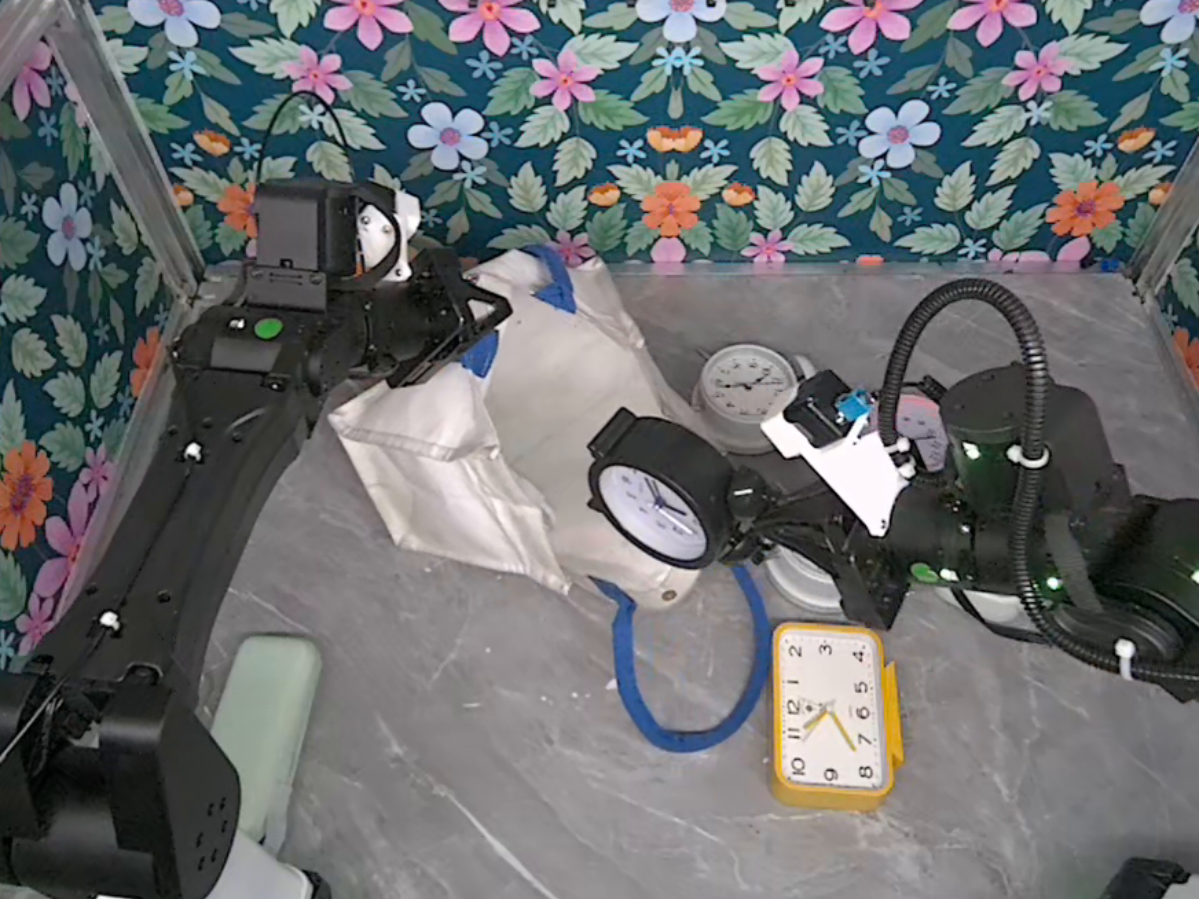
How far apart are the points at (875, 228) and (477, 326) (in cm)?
65.7
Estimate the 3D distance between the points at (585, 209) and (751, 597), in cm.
51.4
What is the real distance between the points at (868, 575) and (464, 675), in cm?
47.8
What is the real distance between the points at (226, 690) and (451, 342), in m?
0.40
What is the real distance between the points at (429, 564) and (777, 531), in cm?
44.9
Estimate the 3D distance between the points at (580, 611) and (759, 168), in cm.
53.8
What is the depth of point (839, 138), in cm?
112.6
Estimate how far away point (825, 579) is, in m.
0.93
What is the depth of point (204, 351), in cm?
56.3
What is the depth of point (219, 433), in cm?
52.6
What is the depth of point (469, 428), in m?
0.80
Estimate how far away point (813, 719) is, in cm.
86.2
